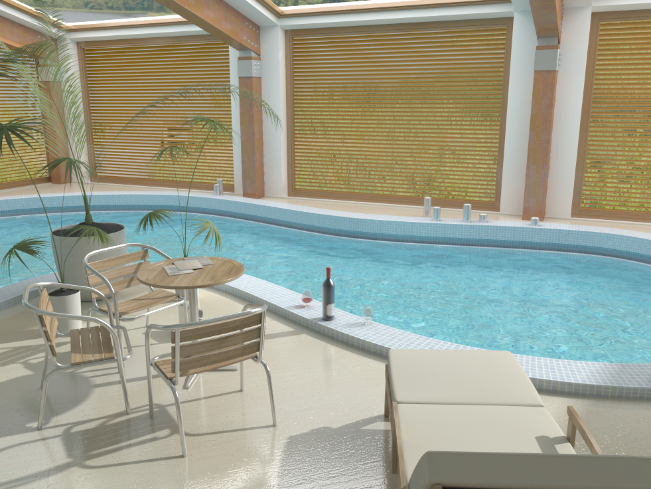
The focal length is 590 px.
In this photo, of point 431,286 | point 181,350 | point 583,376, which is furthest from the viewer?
point 431,286

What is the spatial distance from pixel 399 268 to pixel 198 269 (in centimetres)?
394

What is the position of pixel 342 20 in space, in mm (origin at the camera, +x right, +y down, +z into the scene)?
(276, -3738, 9842)

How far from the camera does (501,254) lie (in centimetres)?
805

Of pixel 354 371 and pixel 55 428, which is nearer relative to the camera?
pixel 55 428

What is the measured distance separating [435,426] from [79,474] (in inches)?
70.5

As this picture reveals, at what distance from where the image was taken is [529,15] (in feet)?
28.4

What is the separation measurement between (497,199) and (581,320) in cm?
425

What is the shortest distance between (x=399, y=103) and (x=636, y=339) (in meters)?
6.17

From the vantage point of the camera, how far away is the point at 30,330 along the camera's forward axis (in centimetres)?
478

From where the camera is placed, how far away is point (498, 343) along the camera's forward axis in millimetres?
5158

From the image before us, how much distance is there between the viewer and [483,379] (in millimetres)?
2982

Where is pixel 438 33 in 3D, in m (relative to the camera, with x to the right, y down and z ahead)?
(1.86, -3.47, 9.71)

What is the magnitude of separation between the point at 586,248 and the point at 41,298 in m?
7.01

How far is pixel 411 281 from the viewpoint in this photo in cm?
690

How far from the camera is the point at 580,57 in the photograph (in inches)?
335

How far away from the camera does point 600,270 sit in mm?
7311

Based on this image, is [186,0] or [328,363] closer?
[328,363]

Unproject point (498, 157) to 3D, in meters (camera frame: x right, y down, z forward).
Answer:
(2.79, -1.40, 9.52)

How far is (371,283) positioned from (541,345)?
2225mm

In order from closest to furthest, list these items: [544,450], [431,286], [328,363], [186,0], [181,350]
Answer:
[544,450]
[181,350]
[328,363]
[431,286]
[186,0]

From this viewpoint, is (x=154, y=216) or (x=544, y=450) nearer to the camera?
(x=544, y=450)

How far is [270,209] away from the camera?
388 inches
